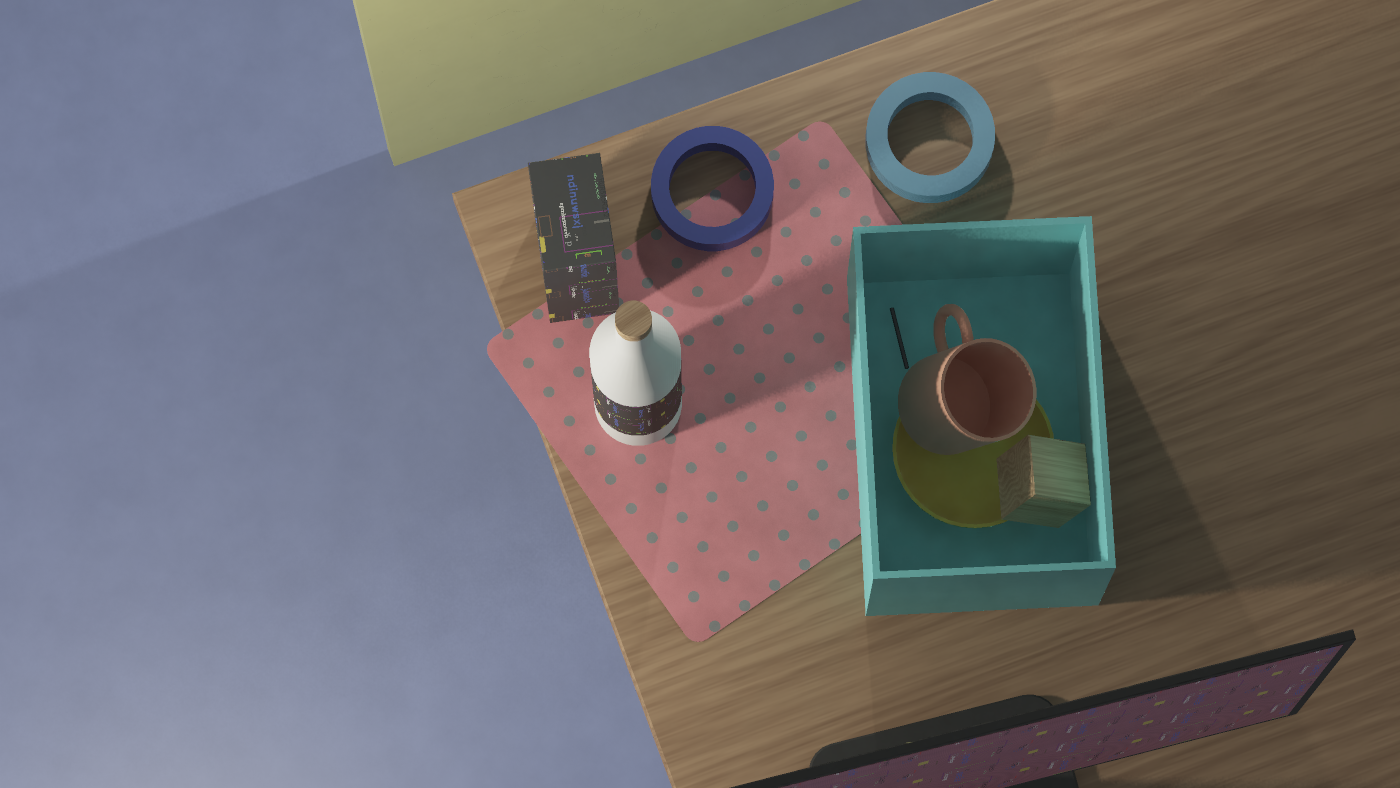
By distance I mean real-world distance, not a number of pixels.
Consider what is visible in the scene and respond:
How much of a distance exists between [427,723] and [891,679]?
0.96 m

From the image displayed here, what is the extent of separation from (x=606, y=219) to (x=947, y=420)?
1.084ft

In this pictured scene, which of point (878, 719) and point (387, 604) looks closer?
point (878, 719)

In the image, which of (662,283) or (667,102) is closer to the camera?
(662,283)

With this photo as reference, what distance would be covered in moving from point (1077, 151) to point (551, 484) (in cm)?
98.0

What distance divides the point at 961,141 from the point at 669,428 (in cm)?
36.7

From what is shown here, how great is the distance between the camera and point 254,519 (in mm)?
4802

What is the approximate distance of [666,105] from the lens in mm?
4905

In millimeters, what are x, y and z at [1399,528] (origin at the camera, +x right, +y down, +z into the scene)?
(603, 116, 3942)

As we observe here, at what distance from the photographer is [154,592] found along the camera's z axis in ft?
15.70

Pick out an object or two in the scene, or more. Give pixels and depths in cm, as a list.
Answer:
- box (574, 237): 381.5 cm
- mug (965, 391): 391.4 cm

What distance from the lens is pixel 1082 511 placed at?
155.17 inches

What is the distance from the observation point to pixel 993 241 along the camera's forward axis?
3871 millimetres

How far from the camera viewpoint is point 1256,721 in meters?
3.75

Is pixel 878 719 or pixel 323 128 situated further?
pixel 323 128

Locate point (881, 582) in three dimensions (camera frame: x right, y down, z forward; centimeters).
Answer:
(15.0, 15.6, 377.5)

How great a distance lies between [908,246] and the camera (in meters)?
3.87

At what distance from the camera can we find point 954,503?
3.94m
